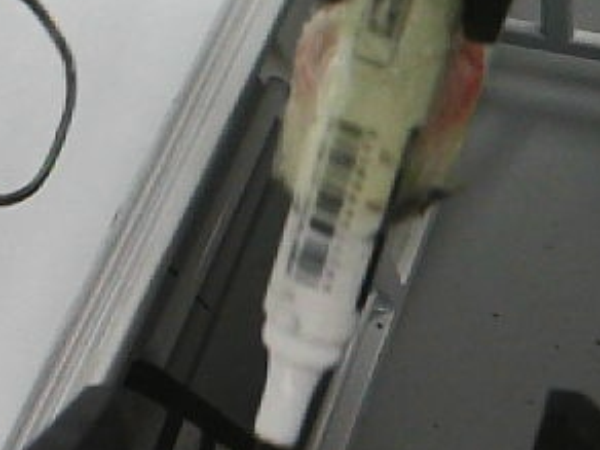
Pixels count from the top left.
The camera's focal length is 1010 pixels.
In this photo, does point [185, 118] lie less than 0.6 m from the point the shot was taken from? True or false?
true
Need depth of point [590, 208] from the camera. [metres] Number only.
1.122
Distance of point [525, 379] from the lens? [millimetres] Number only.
1065
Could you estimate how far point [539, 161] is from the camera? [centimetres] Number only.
115.9
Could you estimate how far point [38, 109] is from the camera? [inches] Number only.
11.2
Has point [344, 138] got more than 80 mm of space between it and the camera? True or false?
true
